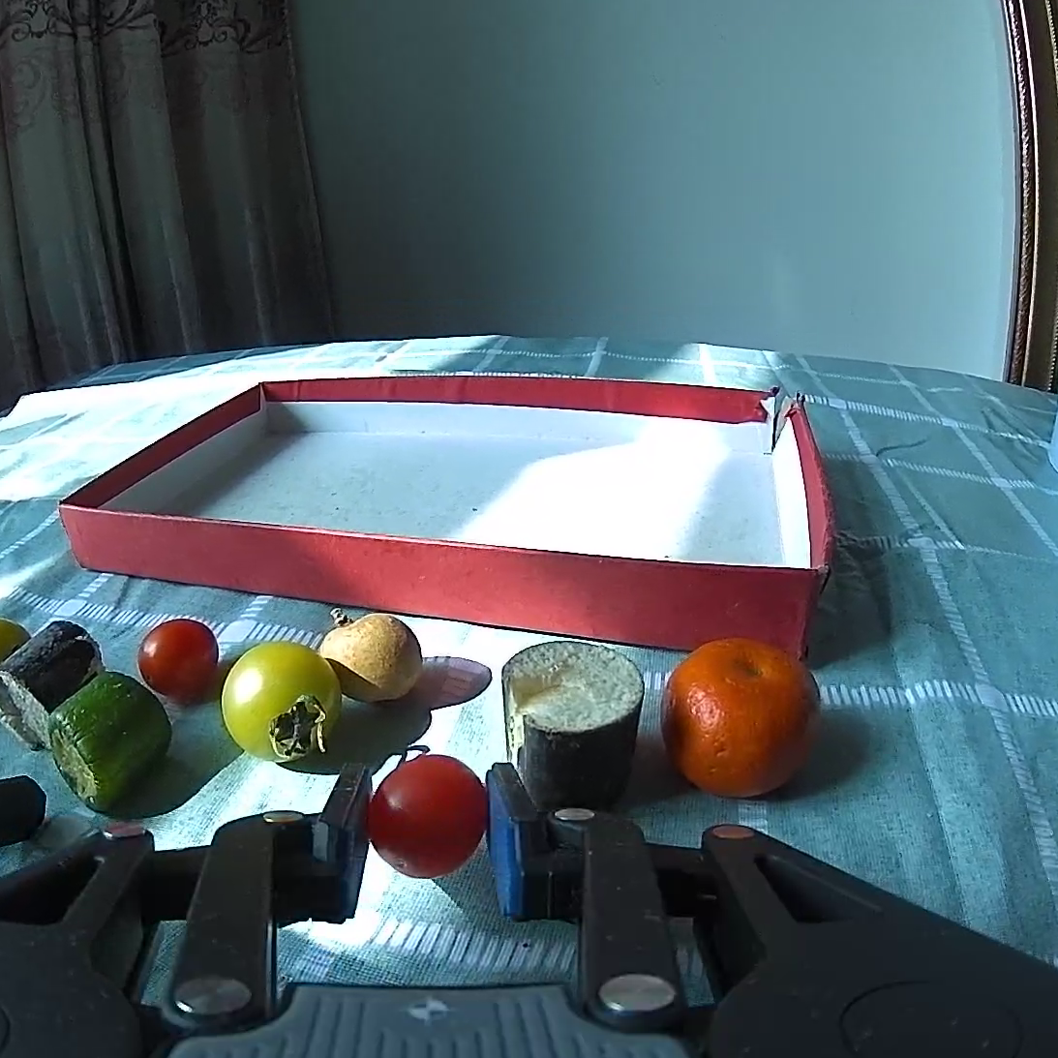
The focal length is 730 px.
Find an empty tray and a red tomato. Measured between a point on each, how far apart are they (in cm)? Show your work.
Empty tray: pixel (435, 556), depth ~ 23.7 cm
Red tomato: pixel (430, 814), depth ~ 12.3 cm
Difference in the image plane ~ 5.3 cm
Depth difference = 23.7 - 12.3 = 11.4 cm
Straight-line distance = sqrt(difference in the image plane**2 + depth difference**2) = sqrt(5.3**2 + 11.4**2) = 12.6 cm
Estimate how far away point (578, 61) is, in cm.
87.7
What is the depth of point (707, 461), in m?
0.348
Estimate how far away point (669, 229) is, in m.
0.958
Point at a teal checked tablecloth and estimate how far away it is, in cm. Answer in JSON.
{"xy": [1015, 740], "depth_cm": 16.5}
